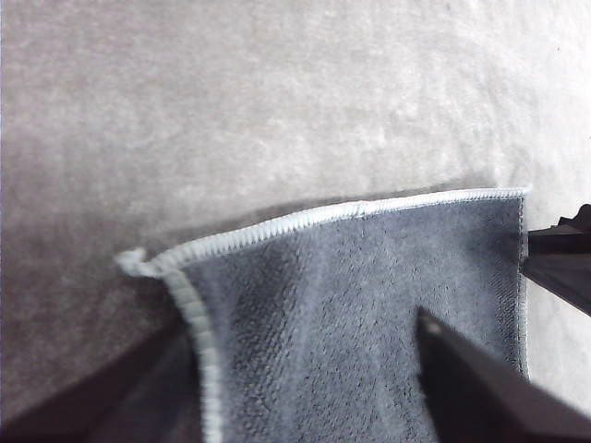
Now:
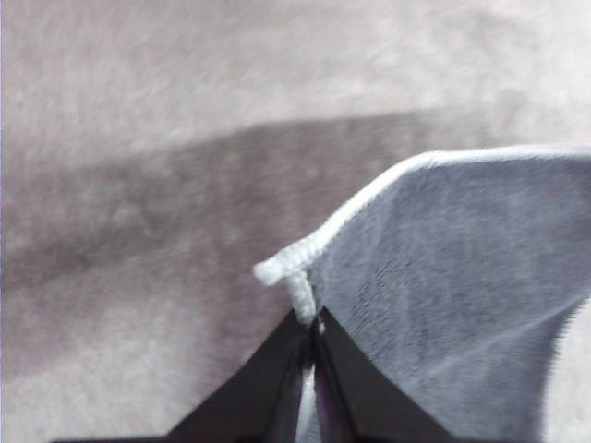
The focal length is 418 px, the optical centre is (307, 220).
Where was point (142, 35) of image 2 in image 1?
[151, 69]
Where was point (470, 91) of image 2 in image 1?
[480, 146]
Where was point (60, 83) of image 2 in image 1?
[41, 126]
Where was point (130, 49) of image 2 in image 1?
[136, 86]
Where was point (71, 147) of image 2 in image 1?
[50, 212]
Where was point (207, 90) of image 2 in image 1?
[223, 140]
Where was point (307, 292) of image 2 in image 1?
moved
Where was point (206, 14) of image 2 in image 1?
[227, 48]
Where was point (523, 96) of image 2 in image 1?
[523, 152]
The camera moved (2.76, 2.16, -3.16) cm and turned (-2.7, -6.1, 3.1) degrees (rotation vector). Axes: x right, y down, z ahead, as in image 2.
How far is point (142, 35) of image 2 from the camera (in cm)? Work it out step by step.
Same point in image 1: (151, 69)
Lens distortion: small
With the camera's turn undone = (151, 69) rotated by (2.7, 6.1, -3.1) degrees = (189, 59)
Disparity in x = 189 - 142 = 47 px
Pixels from centre = 189 - 307 = -118 px
Depth = (focal length * move right - pixels from centre * move ahead) / disparity = (418 * 2.76 - (-118) * (-3.16)) / 47 = (1153.68 - 372.88) / 47 = 780.8 / 47 = 16.6 cm
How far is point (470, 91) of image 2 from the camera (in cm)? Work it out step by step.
Same point in image 1: (480, 146)
Lens distortion: small
With the camera's turn undone = (480, 146) rotated by (2.7, 6.1, -3.1) degrees = (532, 110)
Disparity in x = 532 - 470 = 62 px
Pixels from centre = 532 - 307 = 225 px
Depth = (focal length * move right - pixels from centre * move ahead) / disparity = (418 * 2.76 - 225 * (-3.16)) / 62 = (1153.68 - (-711)) / 62 = 1864.68 / 62 = 30.1 cm
